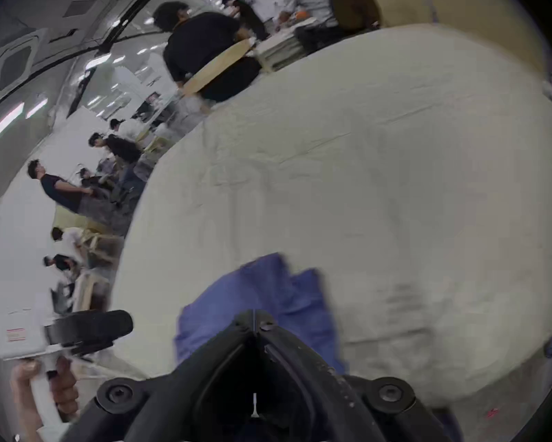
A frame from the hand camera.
Pixel (225, 228) is at a depth of 399 millimetres.
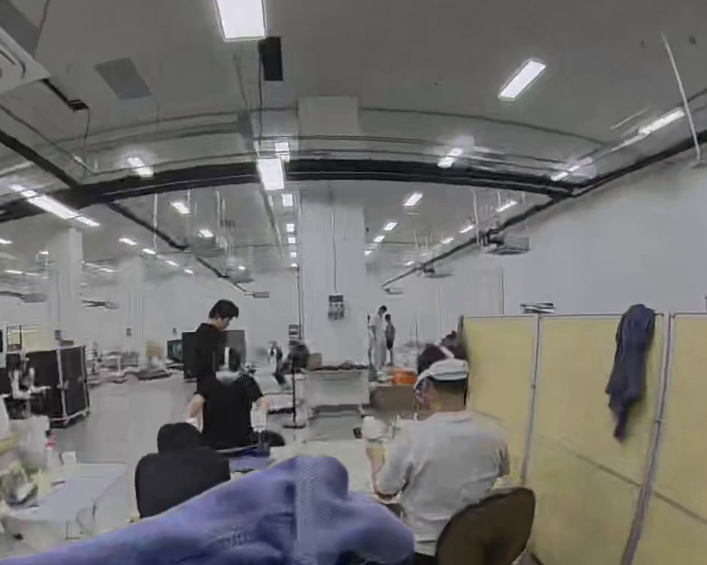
Pixel (54, 99) is at a depth of 5378 millimetres.
